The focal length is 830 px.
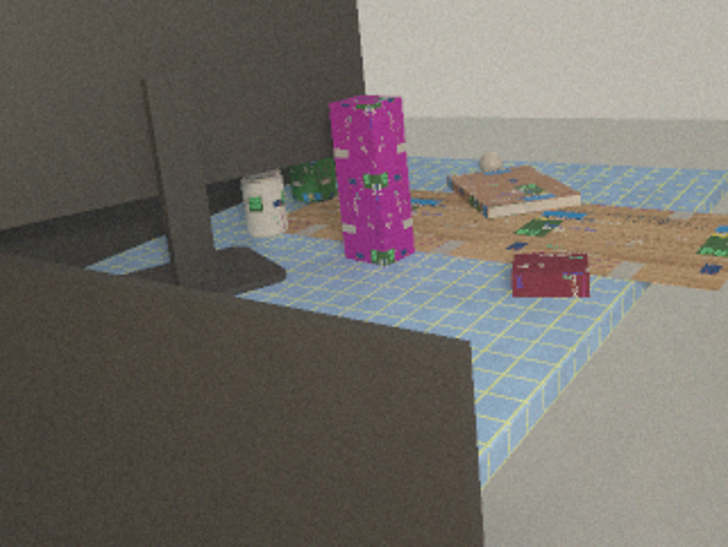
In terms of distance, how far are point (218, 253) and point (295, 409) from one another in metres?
0.521

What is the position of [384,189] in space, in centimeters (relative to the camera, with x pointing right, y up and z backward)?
(2.6, 11.0, -106.8)

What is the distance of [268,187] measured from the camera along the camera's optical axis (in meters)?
1.233

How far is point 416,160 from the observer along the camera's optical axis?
1.671m

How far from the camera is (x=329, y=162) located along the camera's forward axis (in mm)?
1418

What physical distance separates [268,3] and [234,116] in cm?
15.5

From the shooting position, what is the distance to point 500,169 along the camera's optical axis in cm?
145.6

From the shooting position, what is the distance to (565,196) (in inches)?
49.61

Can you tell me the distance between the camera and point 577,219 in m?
1.211

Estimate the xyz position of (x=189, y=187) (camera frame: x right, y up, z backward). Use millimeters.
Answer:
(-221, 110, -1034)

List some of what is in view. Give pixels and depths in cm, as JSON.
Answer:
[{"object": "book", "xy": [513, 191], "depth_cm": 131.0}, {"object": "jar", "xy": [264, 205], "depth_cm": 123.9}, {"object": "box", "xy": [552, 275], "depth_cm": 94.2}]

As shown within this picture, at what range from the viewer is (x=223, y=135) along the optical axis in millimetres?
1068

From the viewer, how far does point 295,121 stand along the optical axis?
3.664ft
